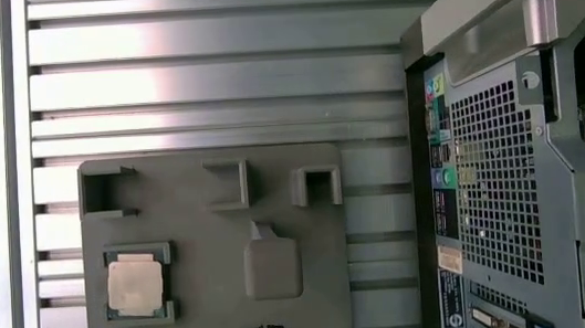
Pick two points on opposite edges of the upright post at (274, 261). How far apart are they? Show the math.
Actual size: about 2.8 cm
Opposite edges: (244, 261), (300, 261)
Apparent size = 300 - 244 = 56 px
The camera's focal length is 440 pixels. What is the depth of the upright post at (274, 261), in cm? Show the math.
Distance from the camera = focal length * actual size / apparent size = 440 * 2.8 / 56 = 22.0 cm
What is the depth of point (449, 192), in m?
0.322
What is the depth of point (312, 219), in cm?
36.4
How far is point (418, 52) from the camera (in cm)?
32.5
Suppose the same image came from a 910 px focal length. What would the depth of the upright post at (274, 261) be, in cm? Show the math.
Distance from the camera = focal length * actual size / apparent size = 910 * 2.8 / 56 = 45.5 cm
